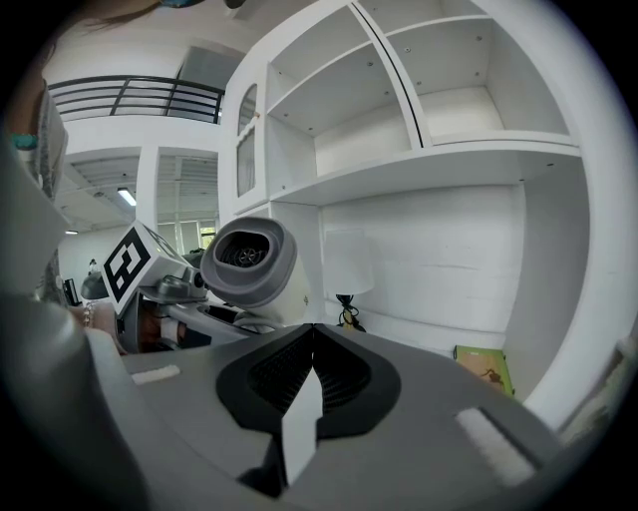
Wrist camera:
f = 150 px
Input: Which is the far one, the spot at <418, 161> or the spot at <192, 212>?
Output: the spot at <192, 212>
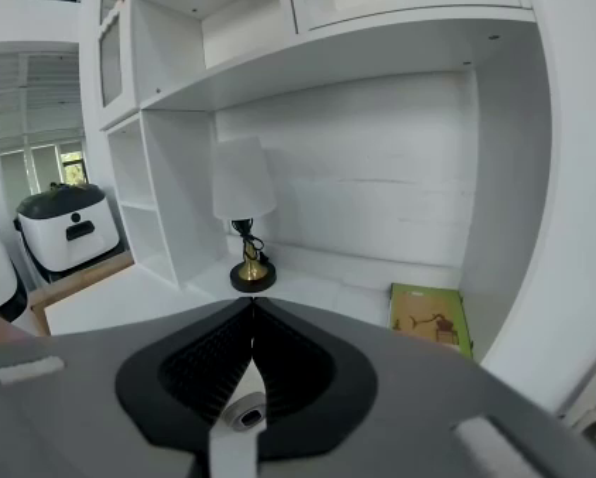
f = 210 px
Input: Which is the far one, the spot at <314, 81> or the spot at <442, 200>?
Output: the spot at <442, 200>
